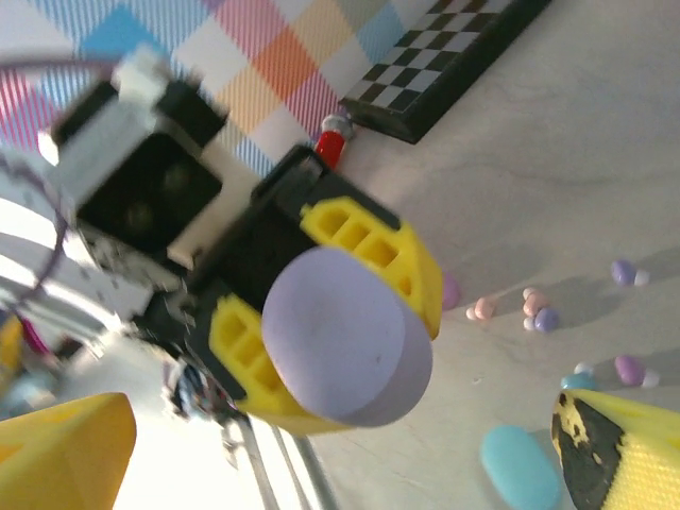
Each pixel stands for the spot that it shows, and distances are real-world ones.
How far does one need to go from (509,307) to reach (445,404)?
105mm

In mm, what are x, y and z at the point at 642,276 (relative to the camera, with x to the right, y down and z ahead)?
(247, 16, 332)

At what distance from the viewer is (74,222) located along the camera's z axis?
122 mm

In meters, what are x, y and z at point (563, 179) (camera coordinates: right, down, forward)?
(0.234, -0.079, 0.425)

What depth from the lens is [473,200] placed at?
47.6 cm

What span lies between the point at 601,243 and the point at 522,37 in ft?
1.233

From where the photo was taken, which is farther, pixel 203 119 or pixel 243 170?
pixel 243 170

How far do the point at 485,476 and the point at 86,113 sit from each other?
34.4 centimetres

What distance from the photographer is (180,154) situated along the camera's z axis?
13.5 cm

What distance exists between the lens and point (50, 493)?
0.069 meters

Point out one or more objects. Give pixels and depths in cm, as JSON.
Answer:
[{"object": "earbuds", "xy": [538, 310], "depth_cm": 35.7}, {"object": "table", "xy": [595, 160], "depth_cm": 41.6}]

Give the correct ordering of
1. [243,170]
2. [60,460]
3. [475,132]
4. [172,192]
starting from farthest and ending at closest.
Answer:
1. [475,132]
2. [243,170]
3. [172,192]
4. [60,460]

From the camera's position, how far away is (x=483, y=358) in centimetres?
36.9

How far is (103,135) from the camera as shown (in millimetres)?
128

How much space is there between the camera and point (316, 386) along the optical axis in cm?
11.3

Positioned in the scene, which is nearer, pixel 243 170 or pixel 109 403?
pixel 109 403

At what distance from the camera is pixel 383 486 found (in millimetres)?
356

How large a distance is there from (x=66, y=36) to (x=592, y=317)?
71.9 cm
